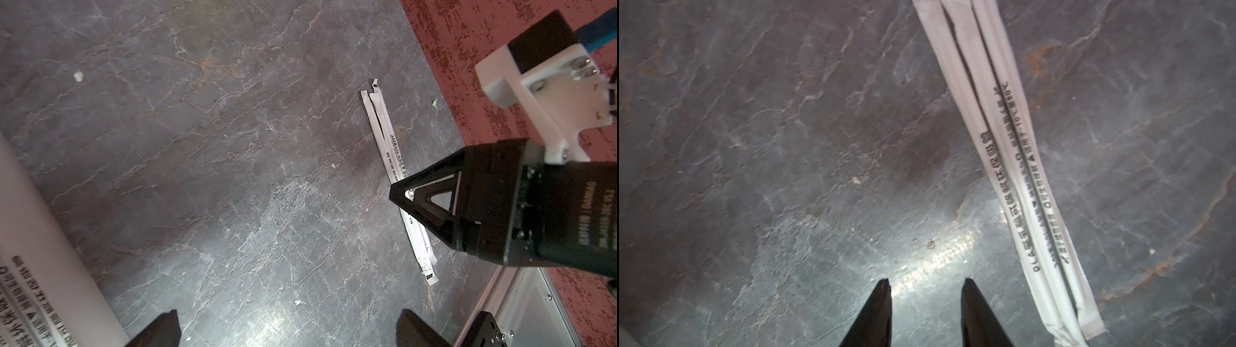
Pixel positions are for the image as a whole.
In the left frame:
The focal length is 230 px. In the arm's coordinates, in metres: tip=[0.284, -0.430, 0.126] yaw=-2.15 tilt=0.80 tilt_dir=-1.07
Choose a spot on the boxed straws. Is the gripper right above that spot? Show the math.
Boxed straws: at (11, 271)
Spot straight below the gripper: (227, 283)
Gap right in the image ≈ -0.127 m
Gap up in the image ≈ 0.015 m
Image right, in the arm's axes = (cos(yaw), sin(yaw)) = (cos(-2.15), sin(-2.15)) = (-0.547, -0.837)
Image up, in the arm's axes = (-sin(yaw), cos(yaw)) = (0.837, -0.547)
Move = gap right × image right + gap up × image up = -0.127 × (-0.547, -0.837) + 0.015 × (0.837, -0.547) = (0.082, 0.098) m
Goal = tip + move = (0.284, -0.430) + (0.082, 0.098) = (0.366, -0.332) m
Distance to move = √(0.082² + 0.098²) = 0.128 m
Lined up (within 0.02 m)? 0.128 ≥ 0.02, so no
